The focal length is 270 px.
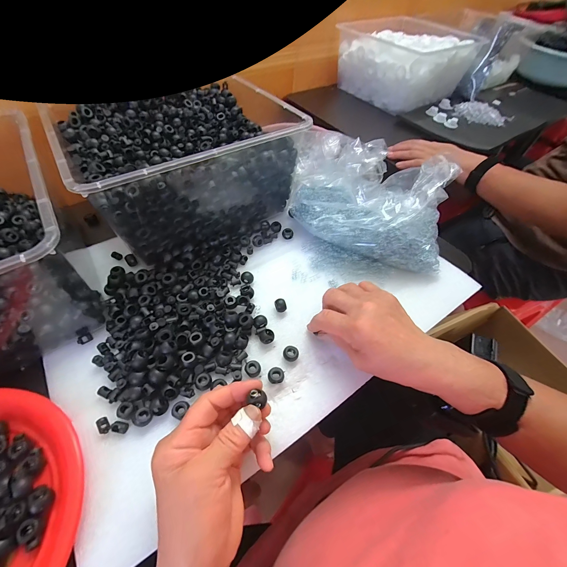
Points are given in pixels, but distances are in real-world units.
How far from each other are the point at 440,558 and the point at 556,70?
3.754 ft

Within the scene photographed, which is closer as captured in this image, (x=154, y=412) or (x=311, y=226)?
(x=154, y=412)

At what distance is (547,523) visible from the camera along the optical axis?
0.578 feet

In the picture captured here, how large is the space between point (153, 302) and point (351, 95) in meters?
0.823

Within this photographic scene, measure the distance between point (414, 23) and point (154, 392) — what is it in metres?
1.116

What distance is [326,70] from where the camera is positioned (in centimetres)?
80.5

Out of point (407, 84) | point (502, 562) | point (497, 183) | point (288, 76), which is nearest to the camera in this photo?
point (502, 562)

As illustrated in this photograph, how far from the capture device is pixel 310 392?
0.299 meters

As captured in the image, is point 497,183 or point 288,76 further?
point 288,76

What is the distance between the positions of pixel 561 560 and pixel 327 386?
18.9 cm

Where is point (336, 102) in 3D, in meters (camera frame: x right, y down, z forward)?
(0.166, -0.570, 0.857)

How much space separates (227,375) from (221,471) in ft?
0.365

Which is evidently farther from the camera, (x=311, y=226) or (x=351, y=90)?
(x=351, y=90)

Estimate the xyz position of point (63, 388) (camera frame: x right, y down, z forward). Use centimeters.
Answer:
(-23.4, 11.2, 28.9)

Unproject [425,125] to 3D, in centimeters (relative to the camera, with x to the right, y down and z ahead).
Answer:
(35.6, -39.8, 68.3)

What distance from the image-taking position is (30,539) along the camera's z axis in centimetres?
21.9

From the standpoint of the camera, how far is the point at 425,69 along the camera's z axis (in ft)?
2.112

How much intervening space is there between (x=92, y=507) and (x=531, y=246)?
0.816 metres

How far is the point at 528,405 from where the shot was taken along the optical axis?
0.818 ft

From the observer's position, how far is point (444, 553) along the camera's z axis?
184mm

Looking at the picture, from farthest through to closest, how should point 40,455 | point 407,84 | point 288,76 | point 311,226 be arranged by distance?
point 288,76 → point 407,84 → point 311,226 → point 40,455

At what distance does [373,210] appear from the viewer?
35.6 cm

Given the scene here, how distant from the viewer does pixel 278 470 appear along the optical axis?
845mm
